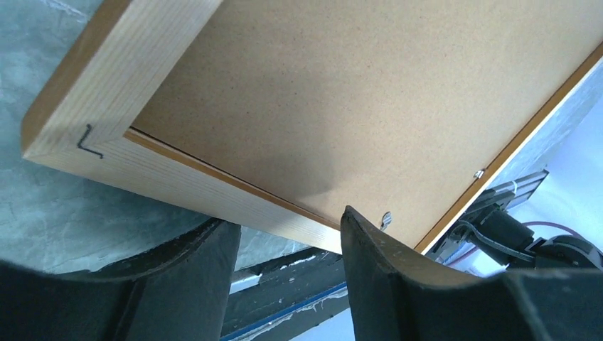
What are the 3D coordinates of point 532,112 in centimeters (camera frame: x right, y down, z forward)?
(21.7, -5.6, 28.4)

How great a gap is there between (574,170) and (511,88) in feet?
1.675

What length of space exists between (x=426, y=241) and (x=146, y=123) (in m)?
0.295

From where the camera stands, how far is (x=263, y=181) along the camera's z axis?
13.2 centimetres

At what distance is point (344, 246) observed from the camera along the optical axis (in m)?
0.124

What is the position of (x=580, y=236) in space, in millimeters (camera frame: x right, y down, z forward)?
(535, 122, 580)

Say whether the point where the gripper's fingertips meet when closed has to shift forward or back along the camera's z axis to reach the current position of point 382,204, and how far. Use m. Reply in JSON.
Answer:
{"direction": "forward", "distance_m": 0.064}

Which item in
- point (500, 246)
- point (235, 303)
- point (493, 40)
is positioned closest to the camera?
point (493, 40)

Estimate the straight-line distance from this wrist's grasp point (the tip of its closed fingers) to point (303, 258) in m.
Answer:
0.084

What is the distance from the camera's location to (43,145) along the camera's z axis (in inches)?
2.91

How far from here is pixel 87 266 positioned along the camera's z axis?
120 millimetres

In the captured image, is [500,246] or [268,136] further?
[500,246]

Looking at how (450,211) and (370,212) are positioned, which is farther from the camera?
(450,211)

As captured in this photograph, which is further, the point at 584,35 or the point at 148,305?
the point at 584,35

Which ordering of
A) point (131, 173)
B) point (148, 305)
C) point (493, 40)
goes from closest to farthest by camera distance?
point (148, 305), point (131, 173), point (493, 40)

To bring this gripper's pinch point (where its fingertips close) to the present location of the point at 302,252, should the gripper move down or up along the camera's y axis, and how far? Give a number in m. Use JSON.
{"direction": "down", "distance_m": 0.038}

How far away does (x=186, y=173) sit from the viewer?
0.102 m

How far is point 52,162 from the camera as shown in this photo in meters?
0.077

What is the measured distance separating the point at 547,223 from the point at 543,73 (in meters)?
0.508

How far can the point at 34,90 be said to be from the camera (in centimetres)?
7.9

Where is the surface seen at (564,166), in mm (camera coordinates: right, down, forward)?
(512, -11, 587)

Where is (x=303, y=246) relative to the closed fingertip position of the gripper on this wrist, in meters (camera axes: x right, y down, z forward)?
(0.008, 0.033, 0.061)

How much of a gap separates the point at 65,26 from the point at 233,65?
4.3 cm

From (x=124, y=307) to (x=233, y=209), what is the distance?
7.2 centimetres

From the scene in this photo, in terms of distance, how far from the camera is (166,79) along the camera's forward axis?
87 millimetres

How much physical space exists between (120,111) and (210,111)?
2.8 centimetres

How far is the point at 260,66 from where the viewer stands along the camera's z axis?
0.332 ft
